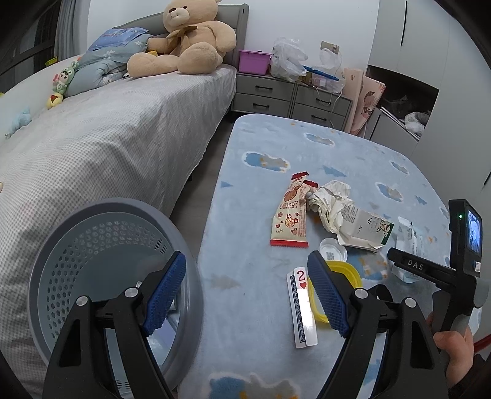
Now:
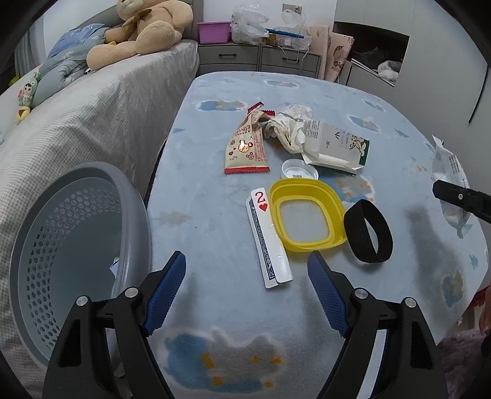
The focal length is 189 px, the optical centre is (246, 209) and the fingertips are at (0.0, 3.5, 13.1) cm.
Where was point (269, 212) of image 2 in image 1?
[307, 290]
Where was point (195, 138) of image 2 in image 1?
[242, 199]
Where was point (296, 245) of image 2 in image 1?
[323, 317]
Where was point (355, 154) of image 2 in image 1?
[380, 236]
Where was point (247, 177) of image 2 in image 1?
[289, 251]
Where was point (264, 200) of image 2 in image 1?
[304, 279]
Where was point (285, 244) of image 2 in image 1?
[315, 316]
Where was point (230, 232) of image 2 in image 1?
[271, 302]
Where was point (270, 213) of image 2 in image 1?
[307, 291]
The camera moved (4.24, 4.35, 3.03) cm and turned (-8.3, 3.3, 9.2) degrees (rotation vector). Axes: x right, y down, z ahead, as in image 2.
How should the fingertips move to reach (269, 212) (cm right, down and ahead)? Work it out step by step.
Same point in image 1: (307, 290)
Lens distortion: too large to triangulate
Estimated depth ≈ 15.2 cm
Right of the camera = (x − centre x) × depth / focal length = (269 − 246) × 15.2 / 189 = 1.8 cm
Down from the camera = (y − centre y) × depth / focal length = (212 − 209) × 15.2 / 189 = 0.2 cm
Offset = (right, down, depth) − fingertips = (1.8, 0.2, 15.2) − (0.0, 3.5, 13.1) = (1.8, -3.3, 2.1) cm
Between the fingers? no
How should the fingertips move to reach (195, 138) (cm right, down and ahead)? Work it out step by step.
Same point in image 1: (242, 199)
Lens distortion: too large to triangulate
Estimated depth ≈ 23.1 cm
Right of the camera ≈ -6.8 cm
Down from the camera ≈ -9.4 cm
Offset = (right, down, depth) − fingertips = (-6.8, -9.4, 23.1) − (0.0, 3.5, 13.1) = (-6.8, -12.9, 10.0) cm
Between the fingers? no
